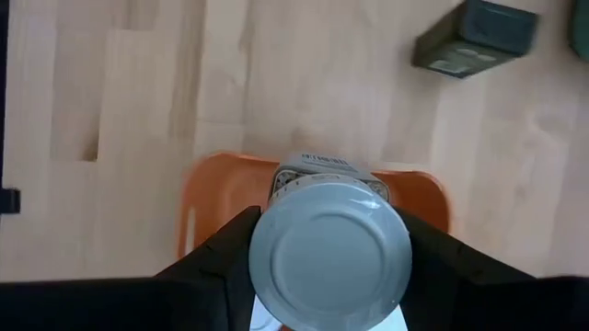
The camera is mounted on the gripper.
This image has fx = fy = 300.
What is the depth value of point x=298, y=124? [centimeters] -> 29.3 cm
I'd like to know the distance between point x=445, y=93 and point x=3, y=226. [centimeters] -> 46.2 cm
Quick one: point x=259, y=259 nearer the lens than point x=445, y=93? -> Yes
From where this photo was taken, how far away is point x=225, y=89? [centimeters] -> 29.0 cm
